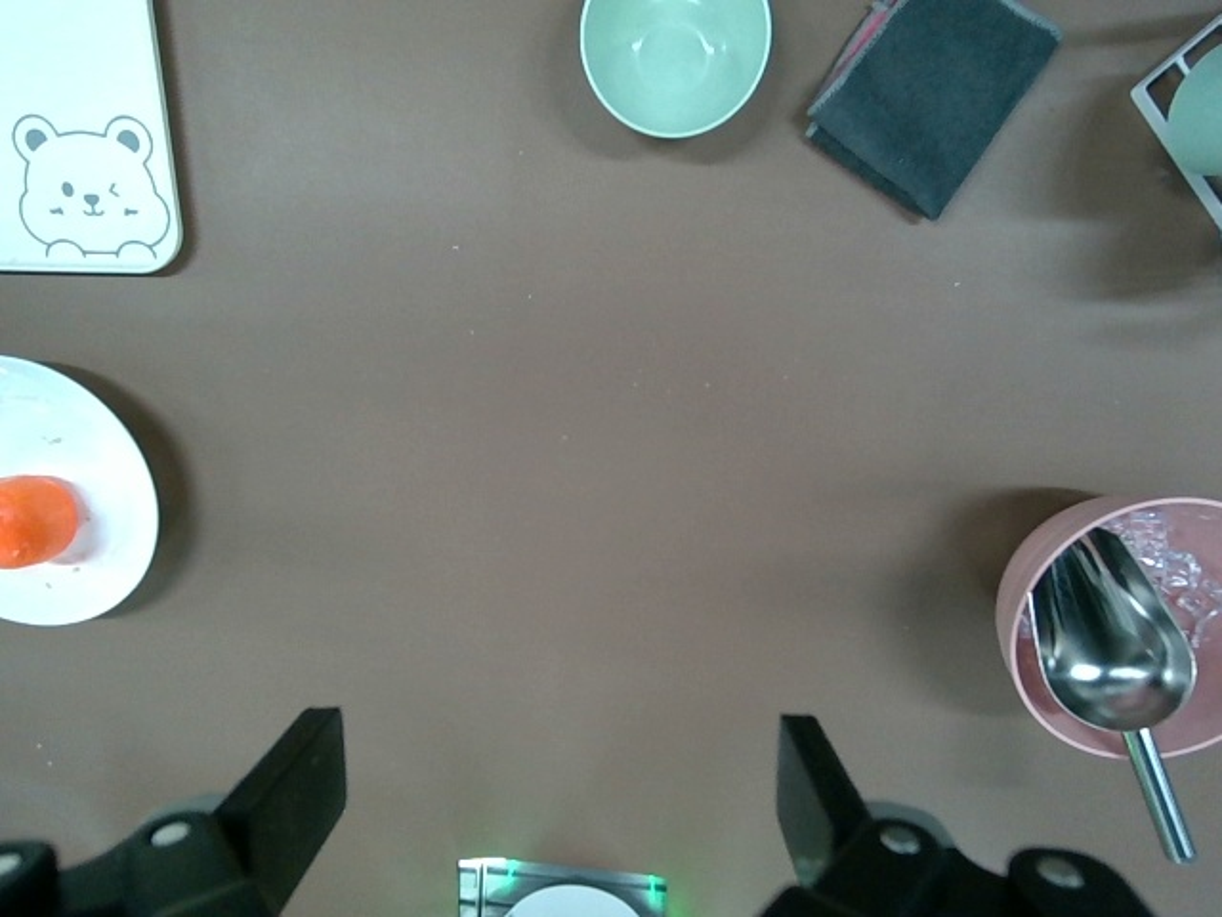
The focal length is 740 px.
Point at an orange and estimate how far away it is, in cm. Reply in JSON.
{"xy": [41, 520], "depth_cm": 57.1}
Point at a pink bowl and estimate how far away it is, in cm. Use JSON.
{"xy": [1186, 511], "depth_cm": 52.2}
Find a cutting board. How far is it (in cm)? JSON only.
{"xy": [86, 161], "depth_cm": 54.5}
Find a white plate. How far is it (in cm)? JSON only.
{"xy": [62, 434], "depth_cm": 59.6}
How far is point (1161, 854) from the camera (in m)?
0.65
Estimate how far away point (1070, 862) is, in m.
0.10
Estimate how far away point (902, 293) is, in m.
0.54
